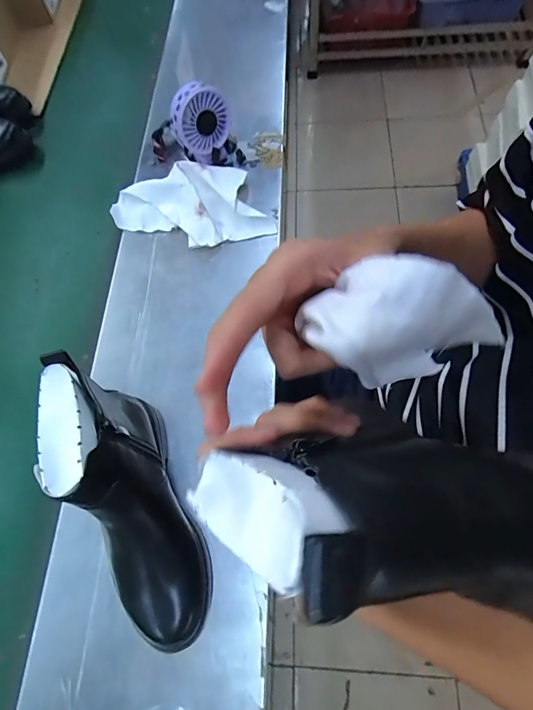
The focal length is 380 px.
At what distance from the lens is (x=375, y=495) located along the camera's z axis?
6.09 inches

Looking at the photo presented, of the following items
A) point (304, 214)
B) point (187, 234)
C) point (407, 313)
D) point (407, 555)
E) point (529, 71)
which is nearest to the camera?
point (407, 555)

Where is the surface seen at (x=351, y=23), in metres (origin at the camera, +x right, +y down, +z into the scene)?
(0.369, -1.441, 1.666)

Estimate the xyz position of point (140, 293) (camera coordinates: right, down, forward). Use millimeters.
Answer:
(-170, -83, 508)

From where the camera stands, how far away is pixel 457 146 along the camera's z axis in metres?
1.677

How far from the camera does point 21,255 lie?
583 mm

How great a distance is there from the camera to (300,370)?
203mm

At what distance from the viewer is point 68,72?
2.519ft

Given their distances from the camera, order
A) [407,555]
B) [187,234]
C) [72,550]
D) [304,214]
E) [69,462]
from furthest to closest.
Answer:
[304,214], [187,234], [72,550], [69,462], [407,555]

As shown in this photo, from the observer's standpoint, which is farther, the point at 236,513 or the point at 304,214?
the point at 304,214

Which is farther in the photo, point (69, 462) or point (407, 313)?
point (69, 462)

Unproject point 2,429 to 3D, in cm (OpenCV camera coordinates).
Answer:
(-35.4, 10.0, 50.2)

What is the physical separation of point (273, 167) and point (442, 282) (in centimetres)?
50.0

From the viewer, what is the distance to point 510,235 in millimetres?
331

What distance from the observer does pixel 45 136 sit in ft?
2.462

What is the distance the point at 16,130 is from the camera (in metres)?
0.658

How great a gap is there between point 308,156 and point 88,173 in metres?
0.982

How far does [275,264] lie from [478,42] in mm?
2216

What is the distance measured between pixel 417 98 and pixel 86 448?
202.5cm

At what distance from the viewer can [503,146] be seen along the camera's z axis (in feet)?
3.524

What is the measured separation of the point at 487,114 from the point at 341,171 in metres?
0.713

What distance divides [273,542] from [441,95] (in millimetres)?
2139

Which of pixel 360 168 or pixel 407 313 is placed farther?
pixel 360 168
